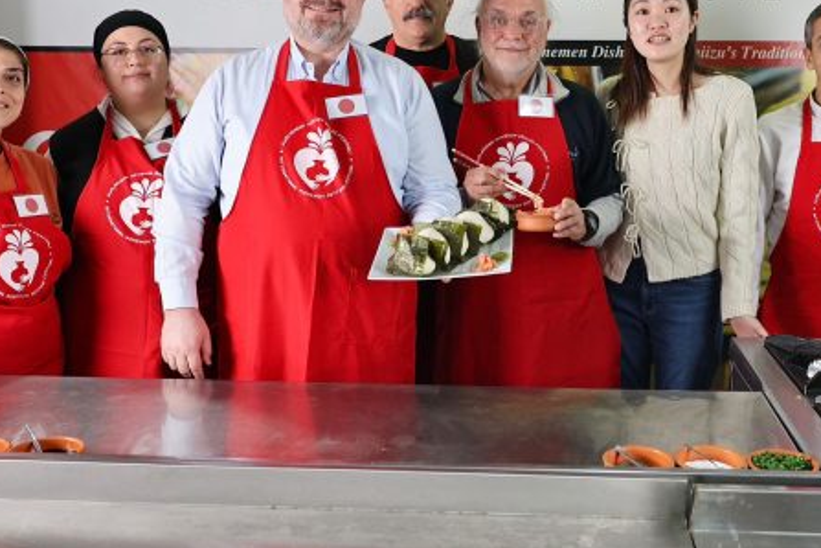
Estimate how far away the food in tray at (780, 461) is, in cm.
145.7
